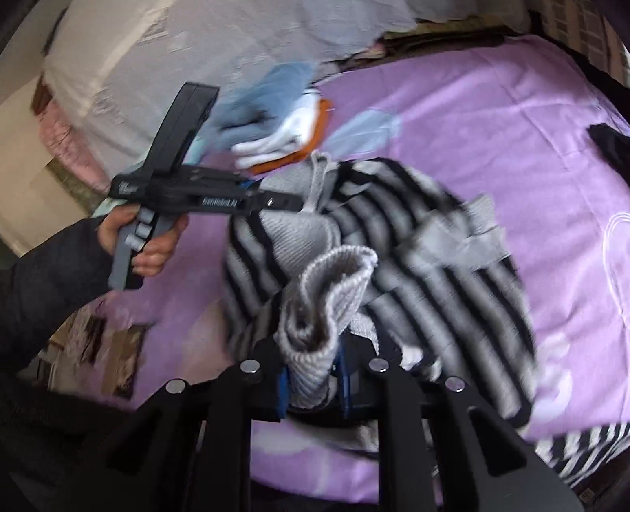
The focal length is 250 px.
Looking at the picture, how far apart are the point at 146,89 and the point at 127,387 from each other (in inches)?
37.81

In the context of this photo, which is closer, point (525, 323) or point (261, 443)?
point (525, 323)

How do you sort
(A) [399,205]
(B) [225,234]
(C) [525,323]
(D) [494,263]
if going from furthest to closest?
(B) [225,234], (A) [399,205], (D) [494,263], (C) [525,323]

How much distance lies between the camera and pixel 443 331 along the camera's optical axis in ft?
0.58

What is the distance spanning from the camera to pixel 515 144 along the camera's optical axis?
23.7 centimetres

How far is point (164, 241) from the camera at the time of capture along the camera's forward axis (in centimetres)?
18.3

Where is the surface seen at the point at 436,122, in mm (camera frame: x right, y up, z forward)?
(194, 214, 328)

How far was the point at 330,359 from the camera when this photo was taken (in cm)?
8.7

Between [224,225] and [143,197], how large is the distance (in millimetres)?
277

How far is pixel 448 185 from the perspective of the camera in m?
0.27

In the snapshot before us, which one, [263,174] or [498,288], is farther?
[263,174]

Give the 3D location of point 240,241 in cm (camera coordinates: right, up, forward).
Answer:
(-6.8, 1.3, 22.2)

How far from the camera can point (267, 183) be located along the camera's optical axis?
22.8cm

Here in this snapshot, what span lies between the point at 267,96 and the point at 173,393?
426 millimetres

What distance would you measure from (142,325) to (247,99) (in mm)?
464

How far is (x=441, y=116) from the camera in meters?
0.33

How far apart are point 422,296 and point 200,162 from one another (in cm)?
76.6

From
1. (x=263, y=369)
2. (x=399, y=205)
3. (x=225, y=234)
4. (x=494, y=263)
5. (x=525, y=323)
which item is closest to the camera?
(x=263, y=369)

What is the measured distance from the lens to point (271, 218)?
21.0cm

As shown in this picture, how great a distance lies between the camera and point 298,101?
1.400 feet

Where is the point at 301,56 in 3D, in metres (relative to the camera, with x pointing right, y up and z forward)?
(-0.042, 0.618, 0.593)

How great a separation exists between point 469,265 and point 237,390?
20.2 centimetres

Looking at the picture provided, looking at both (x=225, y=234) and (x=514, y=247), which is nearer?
(x=514, y=247)
